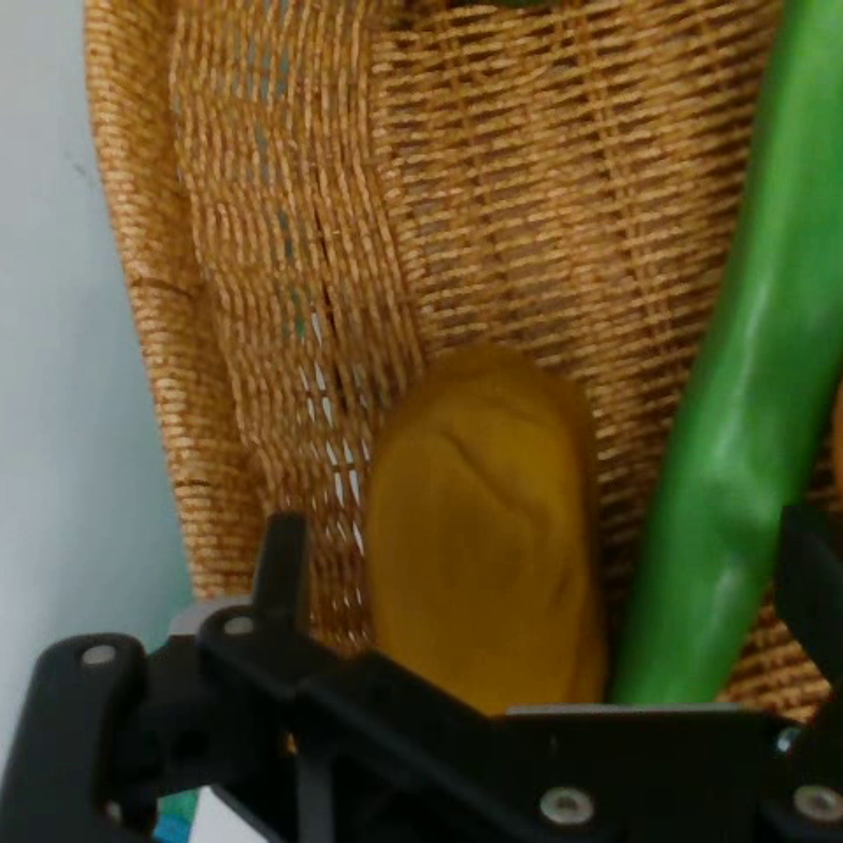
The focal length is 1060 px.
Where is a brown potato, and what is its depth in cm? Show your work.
Position in the image: (489, 527)
Edge pixels: (363, 538), (595, 523)
Apparent size = √((595 - 363)² + (538 - 523)²) = 232 px
Physical size ≈ 4.9 cm
Distance = focal length × physical size / apparent size = 1060 × 4.9 / 232 = 22.4 cm
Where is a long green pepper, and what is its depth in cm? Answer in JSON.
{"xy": [763, 403], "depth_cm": 22.8}
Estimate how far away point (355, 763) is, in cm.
11.6
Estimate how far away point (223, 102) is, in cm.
27.2
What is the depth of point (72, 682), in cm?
12.5
